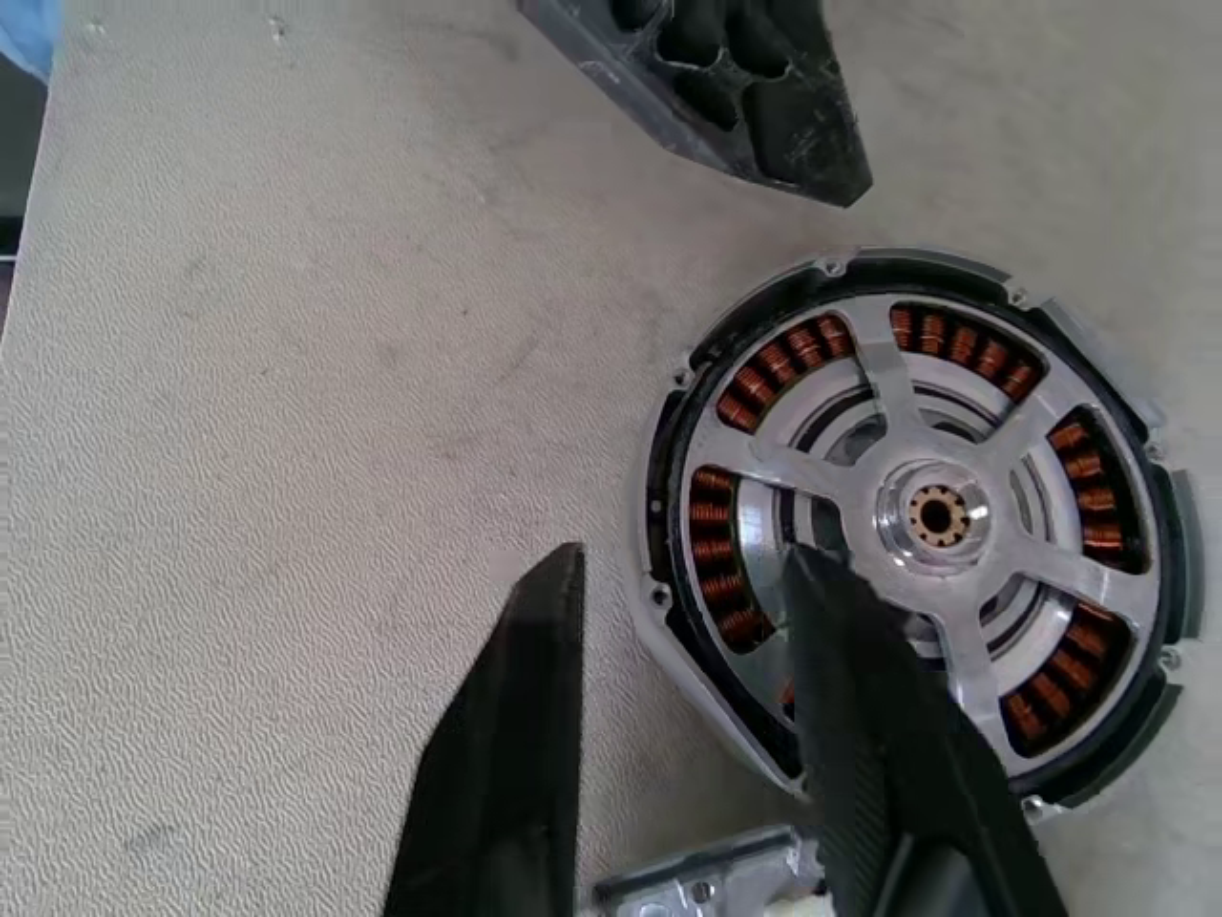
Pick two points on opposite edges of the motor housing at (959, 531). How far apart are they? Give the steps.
Real span ≈ 8.6 cm
Edge pixels: (638, 505), (1199, 551)
Span in the image = √((1199 − 638)² + (551 − 505)²) = 563 px
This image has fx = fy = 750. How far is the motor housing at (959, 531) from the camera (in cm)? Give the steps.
Distance from the camera = focal length × real span / span in the image = 750 × 8.6 / 563 = 11.5 cm
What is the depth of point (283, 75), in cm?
15.9
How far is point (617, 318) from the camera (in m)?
0.145
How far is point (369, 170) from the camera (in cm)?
15.3
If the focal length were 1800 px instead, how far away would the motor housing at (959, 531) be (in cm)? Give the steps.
Distance from the camera = focal length × real span / span in the image = 1800 × 8.6 / 563 = 27.5 cm
